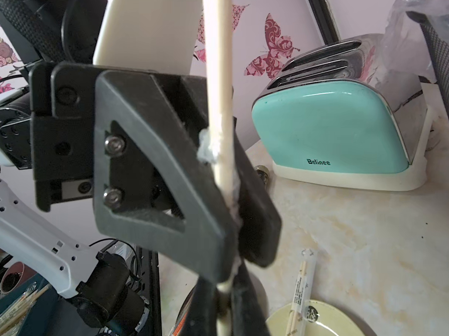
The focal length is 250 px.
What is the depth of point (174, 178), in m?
0.07
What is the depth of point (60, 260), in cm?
37.3
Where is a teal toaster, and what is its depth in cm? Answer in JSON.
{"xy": [343, 116], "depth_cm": 36.5}
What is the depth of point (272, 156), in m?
0.53
